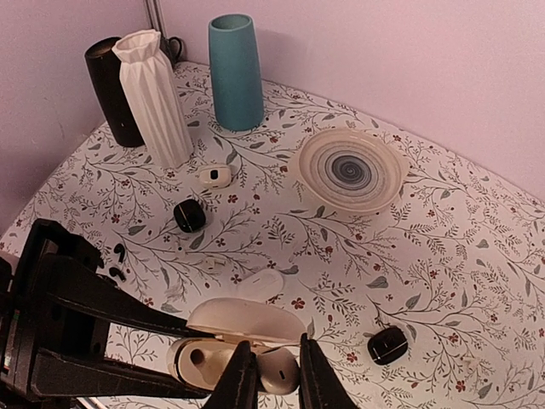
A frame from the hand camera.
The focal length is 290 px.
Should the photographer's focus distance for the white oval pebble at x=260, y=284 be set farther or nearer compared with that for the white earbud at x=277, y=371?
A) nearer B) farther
B) farther
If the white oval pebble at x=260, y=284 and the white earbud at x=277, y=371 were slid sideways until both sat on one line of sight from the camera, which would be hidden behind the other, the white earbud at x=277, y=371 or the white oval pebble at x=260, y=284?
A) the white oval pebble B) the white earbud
A) the white oval pebble
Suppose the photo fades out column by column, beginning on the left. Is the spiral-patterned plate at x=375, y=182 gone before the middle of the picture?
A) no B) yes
A) no
